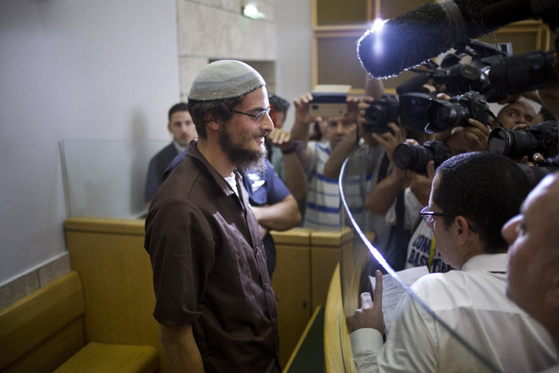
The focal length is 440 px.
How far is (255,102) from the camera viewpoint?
55.4 inches

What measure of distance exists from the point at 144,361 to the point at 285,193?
3.75ft

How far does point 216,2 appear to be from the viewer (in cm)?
399

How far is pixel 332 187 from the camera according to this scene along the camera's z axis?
2.55 meters

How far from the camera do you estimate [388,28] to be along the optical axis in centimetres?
89

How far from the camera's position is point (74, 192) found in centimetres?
240

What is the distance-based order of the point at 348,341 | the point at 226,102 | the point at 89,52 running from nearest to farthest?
the point at 348,341 → the point at 226,102 → the point at 89,52

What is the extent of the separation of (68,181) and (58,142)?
21 centimetres

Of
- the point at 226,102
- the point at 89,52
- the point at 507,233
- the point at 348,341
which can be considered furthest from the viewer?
the point at 89,52

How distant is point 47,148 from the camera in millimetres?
2213

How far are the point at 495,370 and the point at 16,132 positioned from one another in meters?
2.15

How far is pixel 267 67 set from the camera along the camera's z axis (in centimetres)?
542

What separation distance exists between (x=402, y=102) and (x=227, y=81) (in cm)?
68

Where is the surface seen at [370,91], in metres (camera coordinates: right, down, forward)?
(0.59, -0.61, 2.86)

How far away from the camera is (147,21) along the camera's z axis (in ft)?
10.1

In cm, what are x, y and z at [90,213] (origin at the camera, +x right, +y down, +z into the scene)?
(-105, 15, 247)

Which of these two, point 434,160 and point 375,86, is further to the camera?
point 375,86

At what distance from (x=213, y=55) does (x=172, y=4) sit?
2.14 ft

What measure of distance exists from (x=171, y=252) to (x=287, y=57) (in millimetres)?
4662

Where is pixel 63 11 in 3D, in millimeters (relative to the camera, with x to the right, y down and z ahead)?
(-1113, -899, 2285)

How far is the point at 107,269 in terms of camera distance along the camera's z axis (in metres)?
2.35

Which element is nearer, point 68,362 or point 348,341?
point 348,341

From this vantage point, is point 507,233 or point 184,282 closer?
point 507,233
